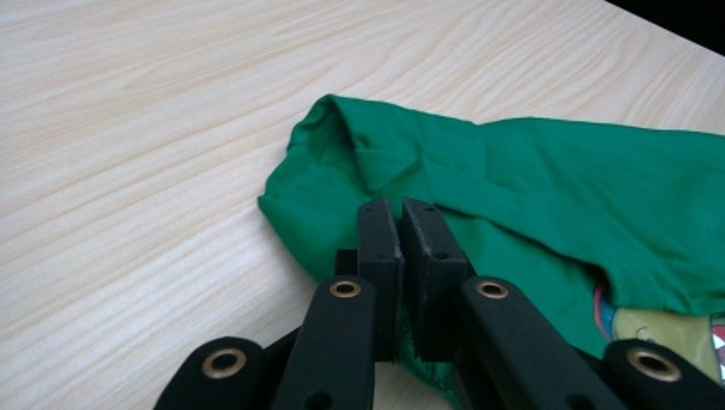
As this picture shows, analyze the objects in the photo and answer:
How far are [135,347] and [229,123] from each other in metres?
0.113

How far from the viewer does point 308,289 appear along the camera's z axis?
142mm

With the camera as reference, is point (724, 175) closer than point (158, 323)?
No

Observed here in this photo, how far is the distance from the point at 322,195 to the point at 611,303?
132mm

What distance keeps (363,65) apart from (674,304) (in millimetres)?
204

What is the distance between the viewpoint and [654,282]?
158 mm

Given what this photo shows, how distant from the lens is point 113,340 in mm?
124

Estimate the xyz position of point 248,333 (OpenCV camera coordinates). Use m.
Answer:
(-0.040, 0.046, 0.132)

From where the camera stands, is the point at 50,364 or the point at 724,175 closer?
the point at 50,364

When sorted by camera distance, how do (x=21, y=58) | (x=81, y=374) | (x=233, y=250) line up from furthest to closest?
(x=21, y=58), (x=233, y=250), (x=81, y=374)

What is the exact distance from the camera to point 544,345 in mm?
56

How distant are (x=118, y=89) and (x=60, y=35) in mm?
66

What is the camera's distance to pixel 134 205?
15.6 centimetres

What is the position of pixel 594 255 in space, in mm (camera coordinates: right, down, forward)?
(103, 22, 164)

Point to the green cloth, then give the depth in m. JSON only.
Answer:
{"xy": [411, 171], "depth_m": 0.176}

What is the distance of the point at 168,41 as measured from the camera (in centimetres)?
22.8

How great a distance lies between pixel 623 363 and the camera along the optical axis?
5.5cm

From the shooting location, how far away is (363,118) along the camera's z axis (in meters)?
0.181
